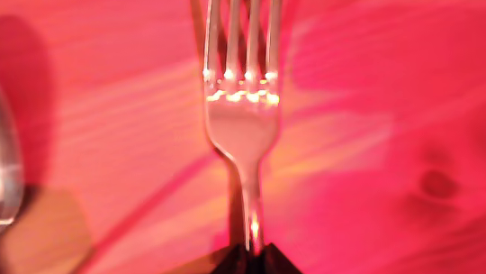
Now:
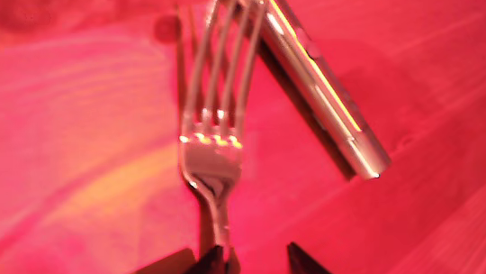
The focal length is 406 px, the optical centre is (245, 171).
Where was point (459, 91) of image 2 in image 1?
out of view
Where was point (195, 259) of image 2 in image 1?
on the gripper
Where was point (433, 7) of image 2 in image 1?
out of view
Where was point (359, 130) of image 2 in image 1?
out of view
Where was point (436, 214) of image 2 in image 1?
out of view
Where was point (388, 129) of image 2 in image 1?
out of view
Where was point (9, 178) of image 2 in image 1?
[411, 88]
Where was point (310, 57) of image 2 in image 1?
out of view
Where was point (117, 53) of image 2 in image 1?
out of view
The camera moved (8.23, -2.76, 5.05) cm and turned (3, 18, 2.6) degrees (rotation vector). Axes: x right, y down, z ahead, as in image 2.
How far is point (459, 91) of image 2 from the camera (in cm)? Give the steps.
Same point in image 1: out of view, so can't triangulate
Depth by eye ≈ 25.2 cm
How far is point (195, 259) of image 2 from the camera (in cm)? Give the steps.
Same point in image 1: it moves with the camera, so can't triangulate
Depth by eye ≈ 15.0 cm
